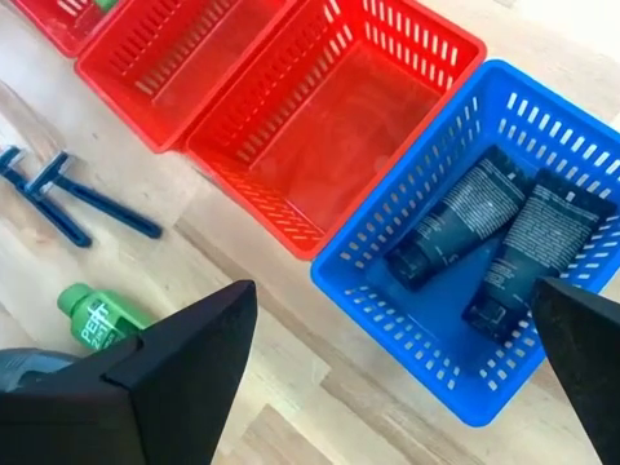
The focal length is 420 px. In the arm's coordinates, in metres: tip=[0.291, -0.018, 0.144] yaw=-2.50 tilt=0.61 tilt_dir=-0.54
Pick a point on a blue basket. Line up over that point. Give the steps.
Blue basket: pixel (446, 308)
Going straight down, the gripper lands at: (447, 310)
Error right in the picture ≈ -0.001 m
Error up in the picture ≈ 0.002 m
Picture right, in the arm's axes = (cos(yaw), sin(yaw)) = (cos(-2.50), sin(-2.50)) = (-0.801, -0.598)
Picture up, in the arm's axes = (-sin(yaw), cos(yaw)) = (0.598, -0.801)
Move = error right × picture right + error up × picture up = -0.001 × (-0.801, -0.598) + 0.002 × (0.598, -0.801) = (0.002, -0.001) m
New position = tip + move = (0.291, -0.018) + (0.002, -0.001) = (0.293, -0.019) m
Distance to move = √(0.002² + (-0.001)²) = 0.002 m
Lined up to begin with (within 0.02 m)? 0.002 < 0.02, so yes
